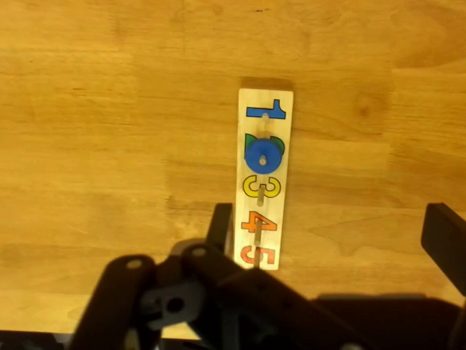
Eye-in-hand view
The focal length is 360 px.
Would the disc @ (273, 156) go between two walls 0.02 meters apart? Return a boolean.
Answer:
False
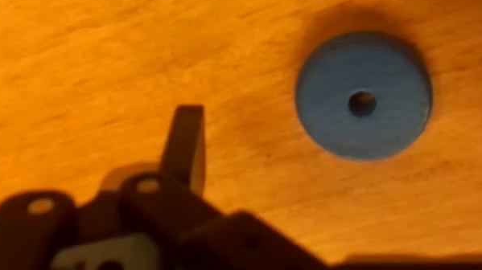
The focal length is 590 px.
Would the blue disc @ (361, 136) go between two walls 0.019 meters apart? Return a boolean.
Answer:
False
